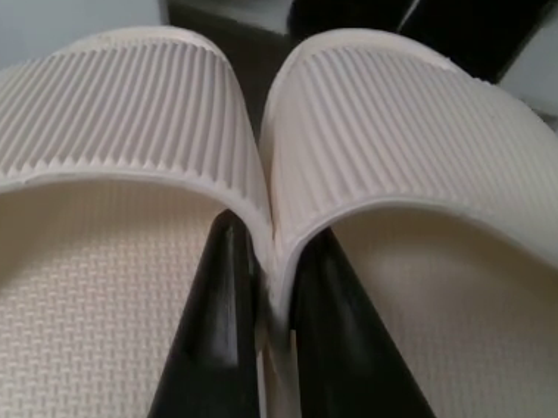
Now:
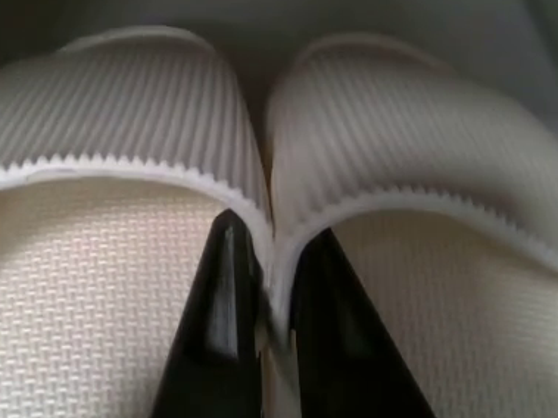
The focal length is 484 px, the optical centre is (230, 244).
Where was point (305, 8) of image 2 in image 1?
out of view
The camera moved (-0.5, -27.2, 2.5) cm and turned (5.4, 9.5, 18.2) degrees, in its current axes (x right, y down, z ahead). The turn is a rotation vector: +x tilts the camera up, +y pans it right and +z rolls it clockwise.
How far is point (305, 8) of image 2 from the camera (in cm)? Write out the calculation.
In image 1: out of view, so can't triangulate
Depth ≈ 17.8 cm
